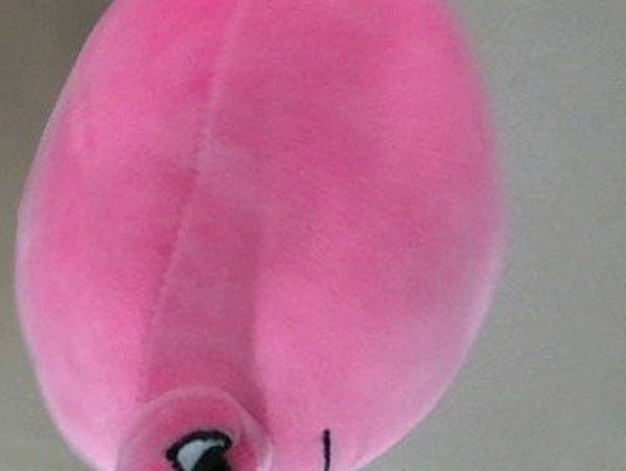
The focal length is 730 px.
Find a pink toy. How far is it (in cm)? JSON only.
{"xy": [259, 254], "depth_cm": 17.2}
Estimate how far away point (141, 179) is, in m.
0.173
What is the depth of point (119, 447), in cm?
14.9
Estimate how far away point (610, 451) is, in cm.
60.3
